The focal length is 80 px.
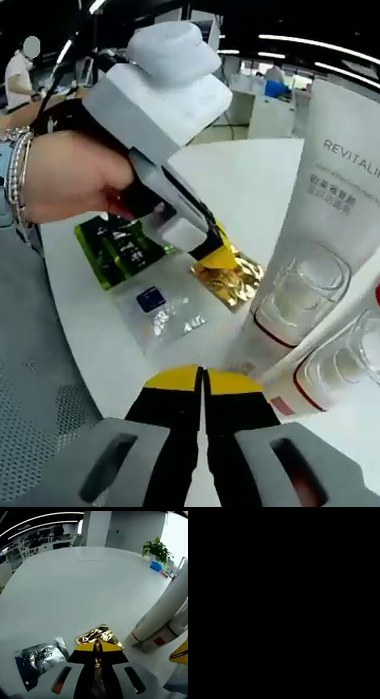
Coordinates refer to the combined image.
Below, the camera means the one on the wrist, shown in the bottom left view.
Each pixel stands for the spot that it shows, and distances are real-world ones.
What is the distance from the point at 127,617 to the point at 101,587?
11.8 cm

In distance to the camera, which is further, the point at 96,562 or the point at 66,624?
the point at 96,562

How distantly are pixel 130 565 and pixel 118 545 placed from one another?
2940mm

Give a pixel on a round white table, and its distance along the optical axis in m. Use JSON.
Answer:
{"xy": [69, 589], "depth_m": 0.224}

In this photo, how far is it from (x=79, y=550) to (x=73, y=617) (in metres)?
0.677

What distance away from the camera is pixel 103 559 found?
457 millimetres

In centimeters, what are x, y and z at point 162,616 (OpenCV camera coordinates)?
(6.9, 1.1, 6.3)

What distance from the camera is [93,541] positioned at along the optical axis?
7.013ft

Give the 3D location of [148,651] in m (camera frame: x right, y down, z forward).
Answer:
(0.100, 0.087, 0.112)

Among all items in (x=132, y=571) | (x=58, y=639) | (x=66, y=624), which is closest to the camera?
(x=58, y=639)

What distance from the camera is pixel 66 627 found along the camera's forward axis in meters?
0.148

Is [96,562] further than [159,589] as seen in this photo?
Yes

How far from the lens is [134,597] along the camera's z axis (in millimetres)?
228

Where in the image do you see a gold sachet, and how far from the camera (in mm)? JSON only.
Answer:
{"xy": [97, 635], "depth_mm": 143}

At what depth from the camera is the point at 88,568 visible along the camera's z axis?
1.106 ft

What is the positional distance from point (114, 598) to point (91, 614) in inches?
3.14

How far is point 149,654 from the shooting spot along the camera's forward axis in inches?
4.58

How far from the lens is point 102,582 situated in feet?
0.863

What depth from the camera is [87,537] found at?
1960 mm
